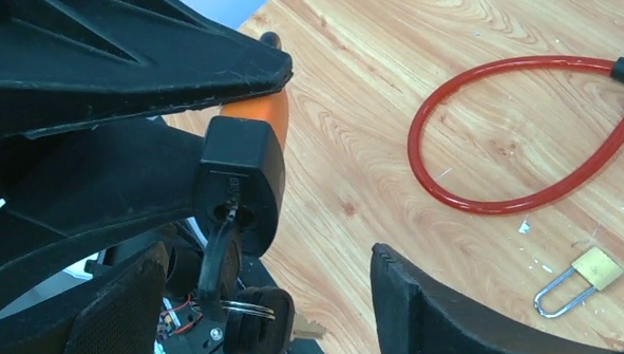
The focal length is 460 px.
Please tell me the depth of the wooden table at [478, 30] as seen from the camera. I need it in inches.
Close to 21.0in.

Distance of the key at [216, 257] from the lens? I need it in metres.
Its depth is about 0.121m.

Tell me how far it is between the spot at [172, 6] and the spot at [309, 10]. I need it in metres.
~0.549m

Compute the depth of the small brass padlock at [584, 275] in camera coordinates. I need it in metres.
0.390m.

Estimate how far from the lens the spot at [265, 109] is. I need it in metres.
Maybe 0.123m.

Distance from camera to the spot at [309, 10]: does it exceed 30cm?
Yes

